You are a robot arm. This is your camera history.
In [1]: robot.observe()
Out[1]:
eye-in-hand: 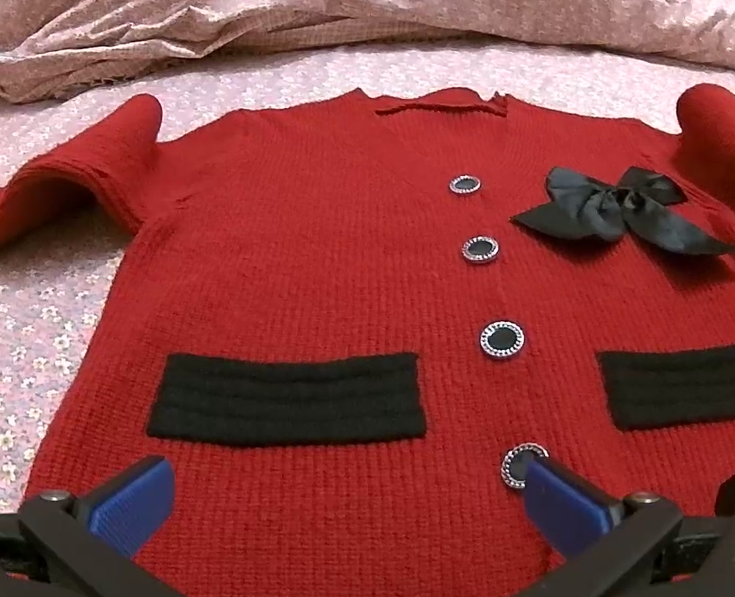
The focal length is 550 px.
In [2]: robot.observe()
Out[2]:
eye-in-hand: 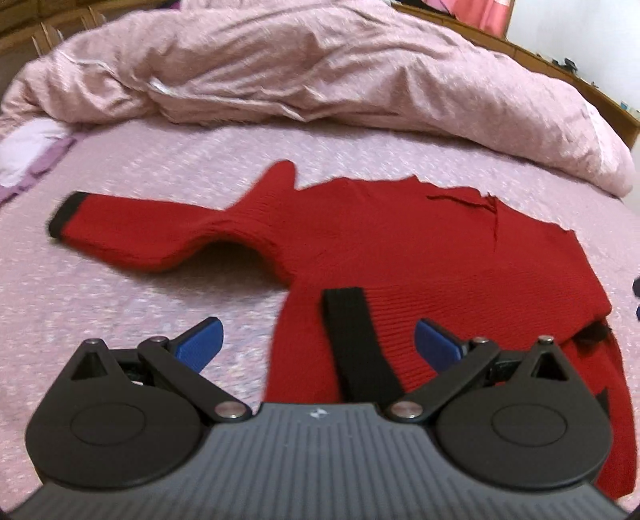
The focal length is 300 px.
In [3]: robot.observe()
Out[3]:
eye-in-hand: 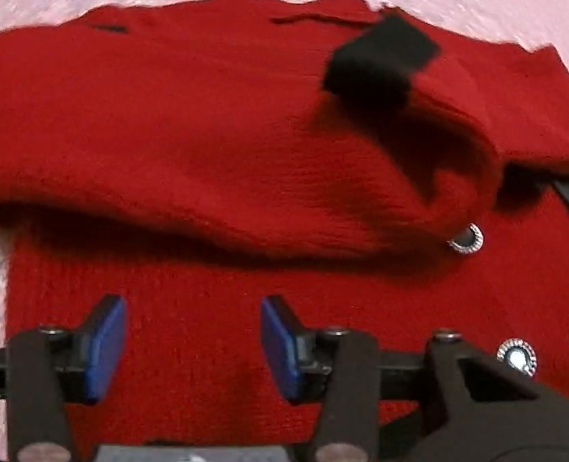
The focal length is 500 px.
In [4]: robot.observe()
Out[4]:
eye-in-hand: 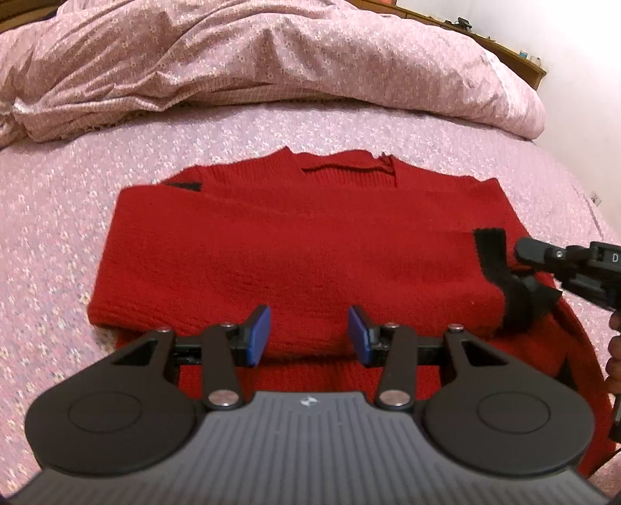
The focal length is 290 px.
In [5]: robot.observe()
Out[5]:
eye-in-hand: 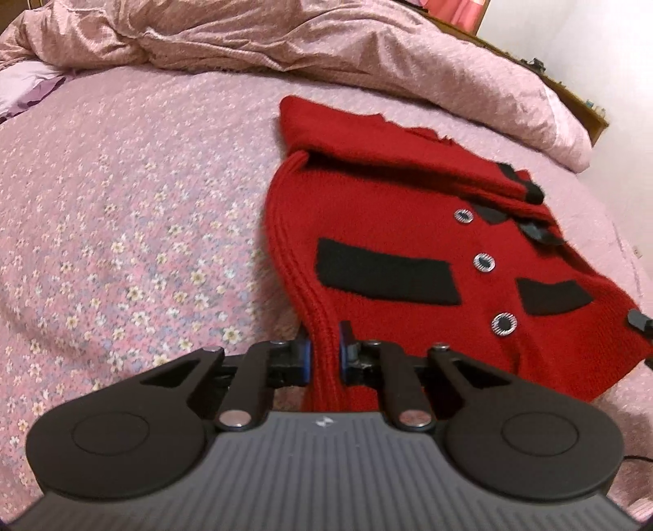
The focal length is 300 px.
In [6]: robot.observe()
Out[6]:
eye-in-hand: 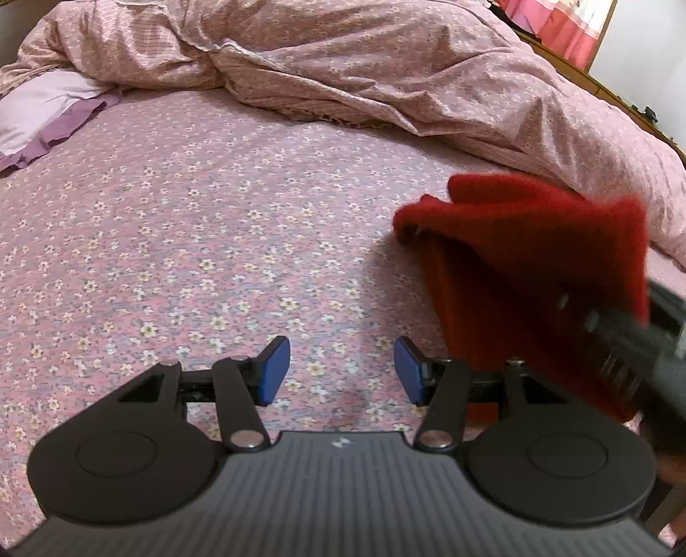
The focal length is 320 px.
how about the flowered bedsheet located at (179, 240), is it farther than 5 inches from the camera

yes

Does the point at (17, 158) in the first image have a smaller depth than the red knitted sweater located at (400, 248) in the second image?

no

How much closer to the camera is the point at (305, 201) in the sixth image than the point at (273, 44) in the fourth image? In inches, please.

2.5

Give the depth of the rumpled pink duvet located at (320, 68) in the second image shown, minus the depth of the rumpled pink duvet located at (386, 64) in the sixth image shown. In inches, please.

3.7

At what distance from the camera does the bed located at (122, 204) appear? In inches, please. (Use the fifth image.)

8.8

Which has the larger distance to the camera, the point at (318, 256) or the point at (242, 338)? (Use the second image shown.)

point at (318, 256)

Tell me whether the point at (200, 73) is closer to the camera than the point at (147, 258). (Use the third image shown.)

no

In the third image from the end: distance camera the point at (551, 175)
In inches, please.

20.9

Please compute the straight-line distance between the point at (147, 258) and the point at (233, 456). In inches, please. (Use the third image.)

5.8

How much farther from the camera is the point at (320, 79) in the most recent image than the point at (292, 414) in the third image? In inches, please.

7.7

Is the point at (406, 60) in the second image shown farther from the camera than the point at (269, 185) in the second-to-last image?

yes

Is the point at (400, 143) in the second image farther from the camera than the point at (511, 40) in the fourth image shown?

no

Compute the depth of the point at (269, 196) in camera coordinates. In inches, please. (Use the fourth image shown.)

10.9

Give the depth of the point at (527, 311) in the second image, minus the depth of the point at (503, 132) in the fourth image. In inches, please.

-13.9

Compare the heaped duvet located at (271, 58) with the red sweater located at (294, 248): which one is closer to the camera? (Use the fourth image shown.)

red sweater

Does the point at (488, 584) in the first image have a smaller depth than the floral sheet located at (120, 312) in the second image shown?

yes

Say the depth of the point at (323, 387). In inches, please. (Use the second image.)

8.2

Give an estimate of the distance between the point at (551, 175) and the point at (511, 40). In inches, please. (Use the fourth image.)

80.7

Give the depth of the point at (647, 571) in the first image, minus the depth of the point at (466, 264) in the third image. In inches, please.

-6.7

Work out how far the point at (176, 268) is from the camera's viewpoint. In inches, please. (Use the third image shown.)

7.9

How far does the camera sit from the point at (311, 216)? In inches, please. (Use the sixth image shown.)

11.6

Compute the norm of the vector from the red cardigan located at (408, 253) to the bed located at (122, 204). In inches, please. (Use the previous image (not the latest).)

10.1

